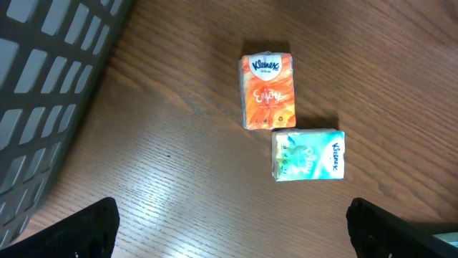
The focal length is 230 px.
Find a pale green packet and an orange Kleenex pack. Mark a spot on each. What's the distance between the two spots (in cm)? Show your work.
Pale green packet: at (308, 150), depth: about 23.7 cm
Orange Kleenex pack: at (265, 67), depth: about 22.9 cm
Difference in the image plane: about 9.3 cm
Depth difference = 23.7 - 22.9 = 0.8 cm
Total distance = sqrt(difference in the image plane^2 + depth difference^2) = sqrt(9.3^2 + 0.8^2) = 9.3 cm
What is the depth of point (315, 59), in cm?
26.1
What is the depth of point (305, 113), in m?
0.266
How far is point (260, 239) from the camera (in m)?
0.276
